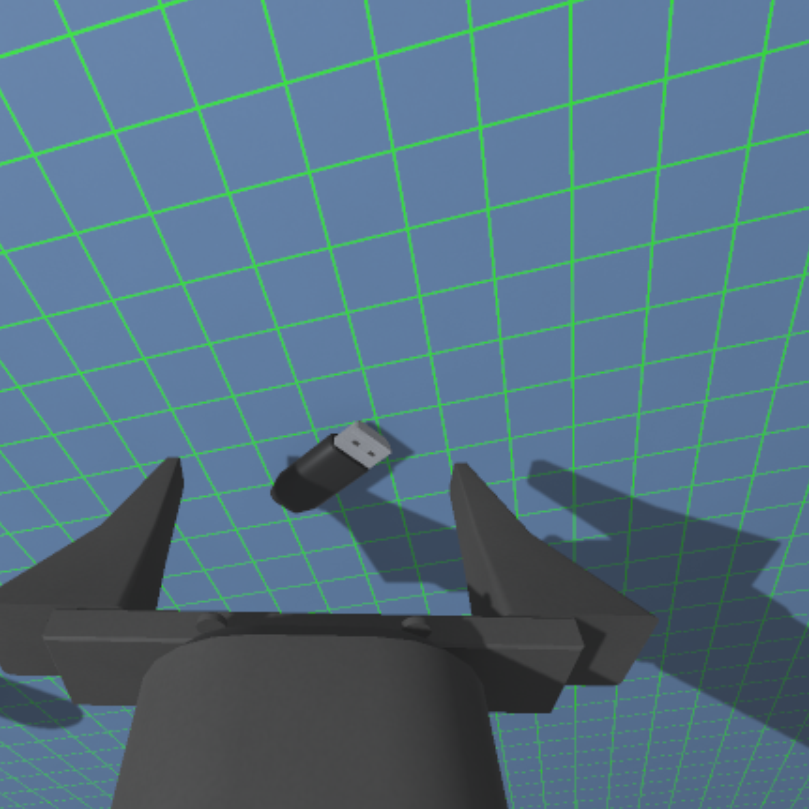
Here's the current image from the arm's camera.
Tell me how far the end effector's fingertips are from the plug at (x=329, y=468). 2.0 cm away.
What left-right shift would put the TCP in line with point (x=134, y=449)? I'd say 5.3 cm left.
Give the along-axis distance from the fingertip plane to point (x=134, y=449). 2.1 cm along the approach axis.
